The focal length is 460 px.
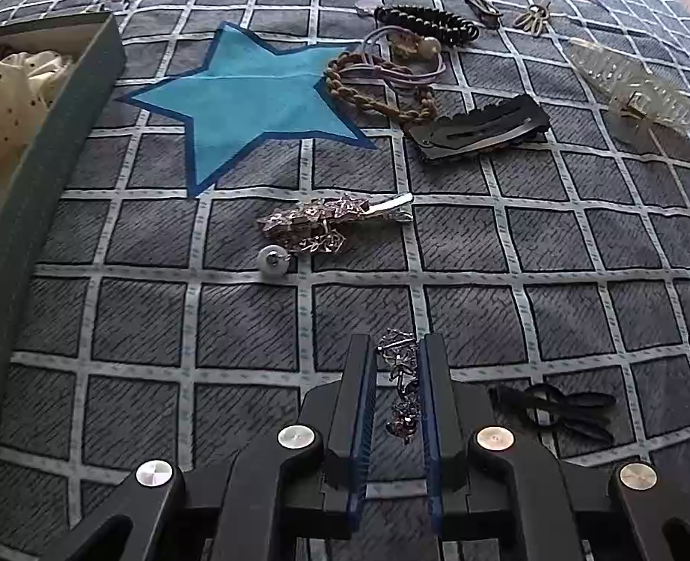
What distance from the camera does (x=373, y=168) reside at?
20.4cm

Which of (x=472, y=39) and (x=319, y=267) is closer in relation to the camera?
(x=319, y=267)

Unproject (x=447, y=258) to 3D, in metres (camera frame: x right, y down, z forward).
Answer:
(0.042, -0.009, 0.184)

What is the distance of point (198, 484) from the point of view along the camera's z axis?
0.249ft

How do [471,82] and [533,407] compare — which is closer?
[533,407]

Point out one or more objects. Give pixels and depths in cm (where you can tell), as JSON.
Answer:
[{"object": "sparkly silver hair clip", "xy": [331, 217], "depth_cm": 18.3}, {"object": "brown braided bracelet", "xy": [383, 88]}, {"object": "thin black wire hair clip", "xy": [551, 410]}, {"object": "open dark green cardboard box", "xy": [43, 197], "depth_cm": 16.9}, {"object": "flat black snap clip", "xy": [480, 130], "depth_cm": 21.5}]

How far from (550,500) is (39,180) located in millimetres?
206

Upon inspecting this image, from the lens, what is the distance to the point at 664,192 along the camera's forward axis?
0.213 m

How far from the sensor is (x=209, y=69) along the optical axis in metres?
0.229

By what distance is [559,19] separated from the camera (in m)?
0.289

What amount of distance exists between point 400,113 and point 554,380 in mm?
143

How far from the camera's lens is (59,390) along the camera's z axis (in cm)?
14.8

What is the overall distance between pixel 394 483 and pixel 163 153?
0.171m

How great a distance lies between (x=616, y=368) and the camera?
0.165m

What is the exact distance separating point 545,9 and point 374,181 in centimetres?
23.1

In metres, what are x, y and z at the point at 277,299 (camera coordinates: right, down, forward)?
(-0.025, 0.007, 0.172)

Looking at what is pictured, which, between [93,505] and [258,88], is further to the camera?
[258,88]

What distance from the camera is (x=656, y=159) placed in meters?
0.224
